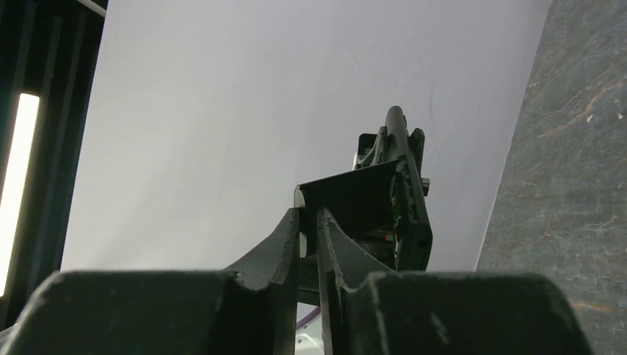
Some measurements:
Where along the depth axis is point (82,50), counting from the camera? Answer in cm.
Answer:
195.2 centimetres.
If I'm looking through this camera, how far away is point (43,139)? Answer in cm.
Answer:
It's roughly 185.7 centimetres from the lens.
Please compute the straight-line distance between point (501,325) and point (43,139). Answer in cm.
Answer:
Straight line: 243.7 centimetres.
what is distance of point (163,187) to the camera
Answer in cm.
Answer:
It's about 75.5 centimetres away.
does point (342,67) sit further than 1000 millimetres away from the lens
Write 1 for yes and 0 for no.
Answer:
0
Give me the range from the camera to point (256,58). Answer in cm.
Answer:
I'd estimate 71.7 centimetres.
